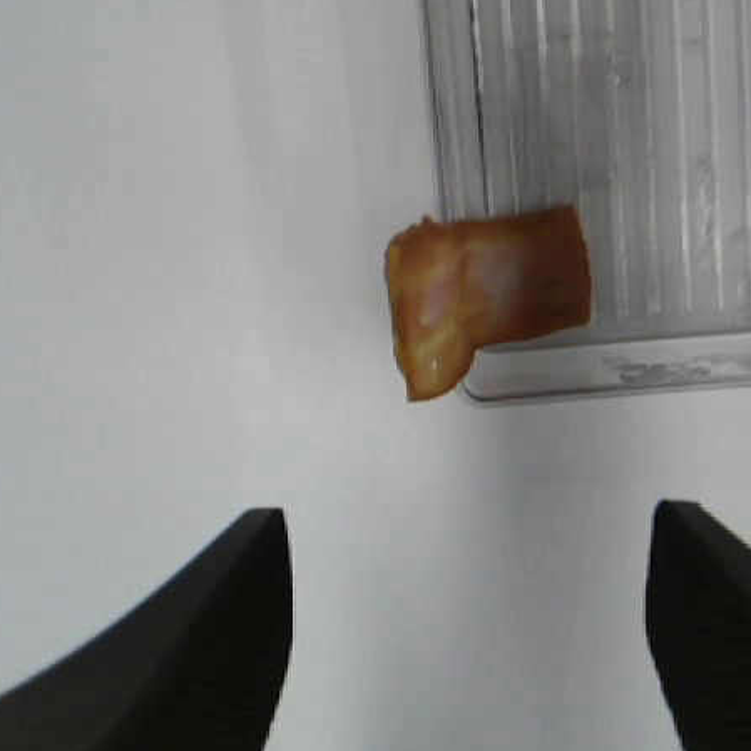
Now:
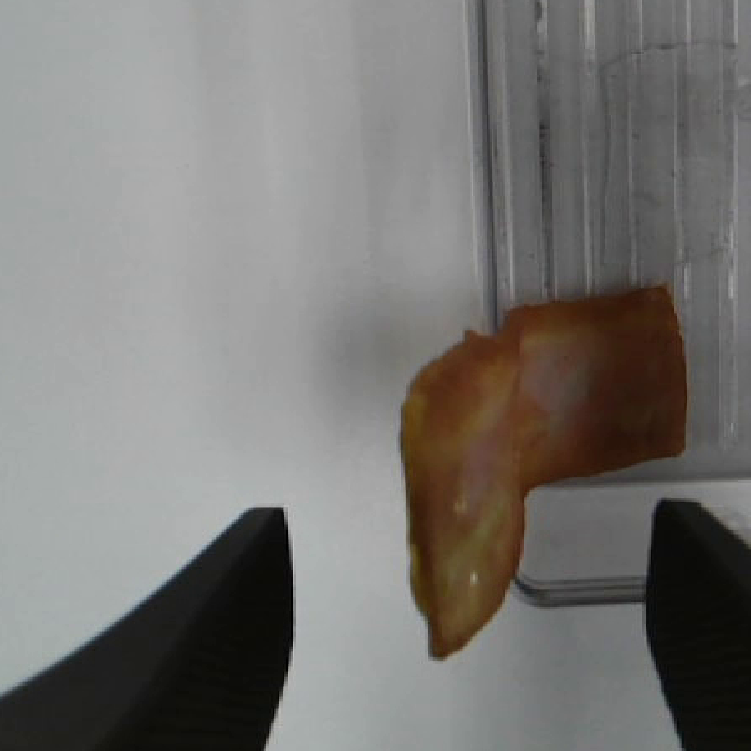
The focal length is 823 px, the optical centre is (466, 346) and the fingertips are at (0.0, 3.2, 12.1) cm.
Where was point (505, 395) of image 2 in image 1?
[453, 264]
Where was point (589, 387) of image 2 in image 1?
[519, 278]
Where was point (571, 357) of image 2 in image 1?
[505, 257]
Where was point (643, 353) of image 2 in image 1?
[557, 253]
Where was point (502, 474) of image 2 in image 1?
[452, 311]
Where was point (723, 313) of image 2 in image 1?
[614, 224]
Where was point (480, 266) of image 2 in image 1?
[436, 193]
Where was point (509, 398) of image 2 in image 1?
[456, 267]
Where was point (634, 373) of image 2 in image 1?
[551, 267]
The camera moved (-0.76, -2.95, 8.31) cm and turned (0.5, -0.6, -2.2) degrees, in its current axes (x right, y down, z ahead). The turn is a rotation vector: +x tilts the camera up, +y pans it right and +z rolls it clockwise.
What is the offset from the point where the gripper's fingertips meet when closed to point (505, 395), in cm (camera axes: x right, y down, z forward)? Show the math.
Same point in image 1: (453, 264)
Lens distortion: small
With the camera's turn undone = (453, 264) rotated by (-0.5, 0.6, 2.2) degrees = (465, 271)
Parallax in y = 271 - 395 = -124 px
Pixels from centre = 271 - 346 = -75 px
Depth = (focal length * move down - pixels from centre * move ahead) / parallax = (823 * (-2.95) - (-75) * 8.31) / (-124) = (-2427.85 - (-623.25)) / (-124) = -1804.6 / (-124) = 14.6 cm
Right of the camera = (x - centre x) * depth / focal length = (505 - 466) * 14.6 / 823 = 0.7 cm
Down from the camera = (y - centre y) * depth / focal length = (395 - 346) * 14.6 / 823 = 0.9 cm
From the fingertips = (right, down, depth) - fingertips = (0.7, 0.9, 14.6) - (0.0, 3.2, 12.1) = (0.7, -2.3, 2.5) cm
Between the fingers? no
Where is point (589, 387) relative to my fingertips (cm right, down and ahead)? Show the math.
Same point in image 1: (519, 278)
Lens distortion: small
With the camera's turn undone = (519, 278) rotated by (-0.5, 0.6, 2.2) degrees = (530, 287)
Parallax in y = 287 - 387 = -100 px
Pixels from centre = 287 - 346 = -59 px
Depth = (focal length * move down - pixels from centre * move ahead) / parallax = (823 * (-2.95) - (-59) * 8.31) / (-100) = (-2427.85 - (-490.29)) / (-100) = -1937.56 / (-100) = 19.4 cm
Right of the camera = (x - centre x) * depth / focal length = (589 - 466) * 19.4 / 823 = 2.9 cm
Down from the camera = (y - centre y) * depth / focal length = (387 - 346) * 19.4 / 823 = 1.0 cm
From the fingertips = (right, down, depth) - fingertips = (2.9, 1.0, 19.4) - (0.0, 3.2, 12.1) = (2.9, -2.2, 7.3) cm
Between the fingers? no
